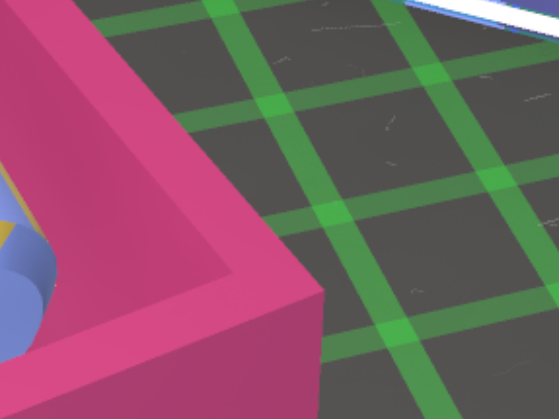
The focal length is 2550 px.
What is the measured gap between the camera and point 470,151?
66.7 cm

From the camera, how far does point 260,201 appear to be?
0.650 m

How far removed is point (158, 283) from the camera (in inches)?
19.26

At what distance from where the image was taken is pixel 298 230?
25.29 inches
